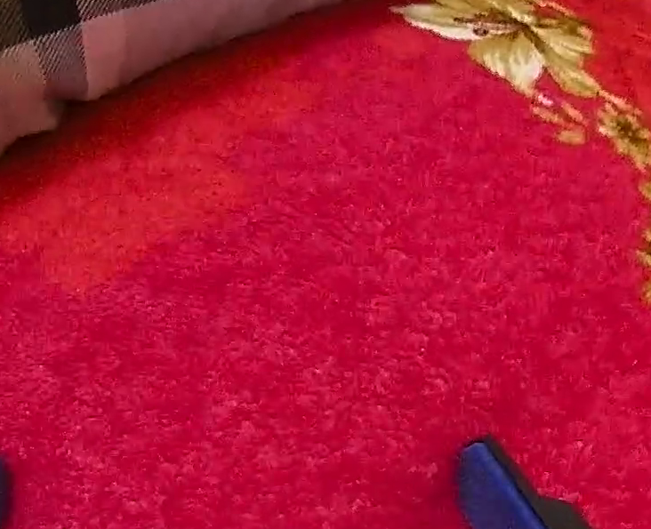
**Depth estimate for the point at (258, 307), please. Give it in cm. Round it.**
13 centimeters or so.

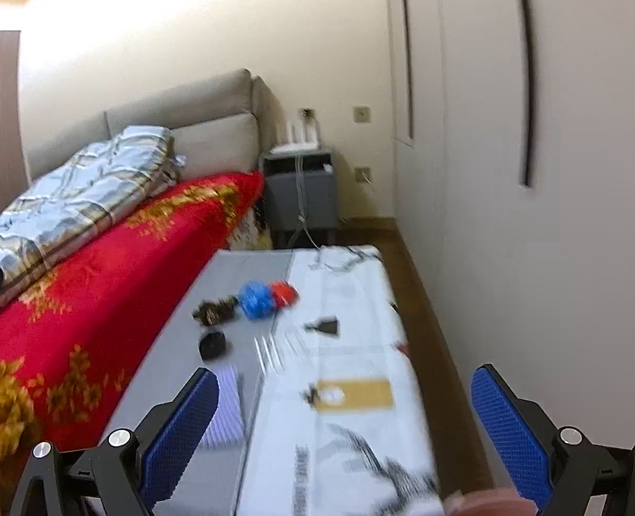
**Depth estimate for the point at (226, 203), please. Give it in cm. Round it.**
111 centimeters or so.

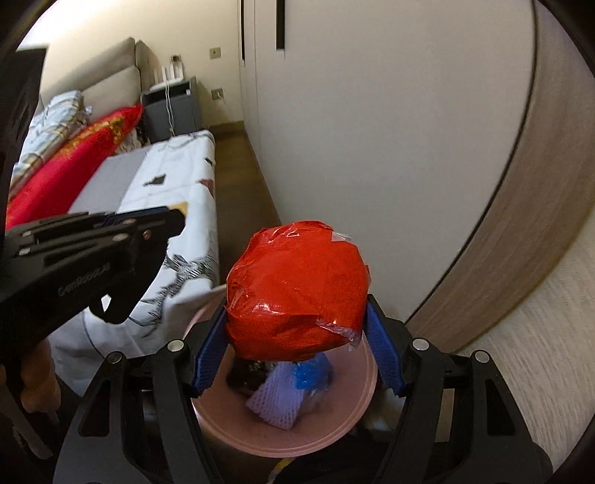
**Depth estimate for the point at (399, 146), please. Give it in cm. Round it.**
16 centimeters or so.

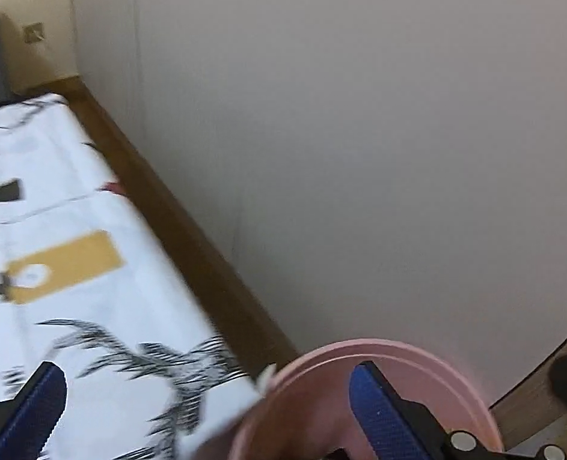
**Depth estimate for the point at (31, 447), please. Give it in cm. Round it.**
7 centimeters or so.

